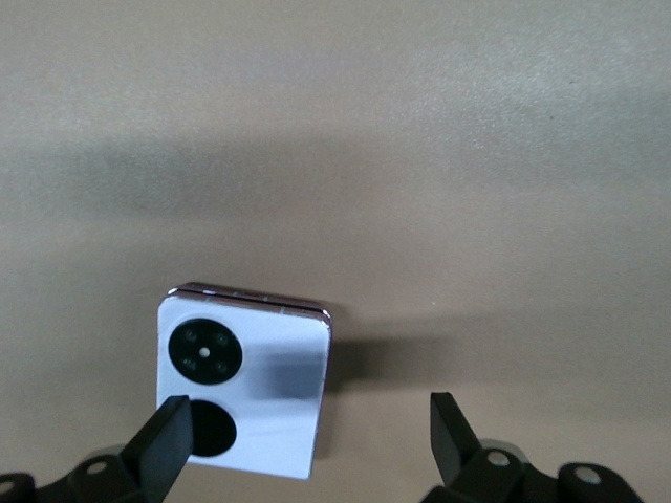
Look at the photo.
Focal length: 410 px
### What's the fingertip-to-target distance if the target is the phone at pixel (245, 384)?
1.2 in

